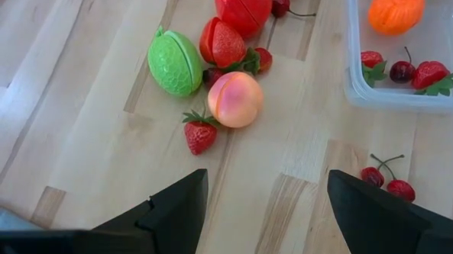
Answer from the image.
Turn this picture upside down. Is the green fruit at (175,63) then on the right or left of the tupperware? right
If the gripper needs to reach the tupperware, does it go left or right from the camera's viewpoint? right
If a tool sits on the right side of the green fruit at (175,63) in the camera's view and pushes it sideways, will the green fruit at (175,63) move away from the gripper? yes
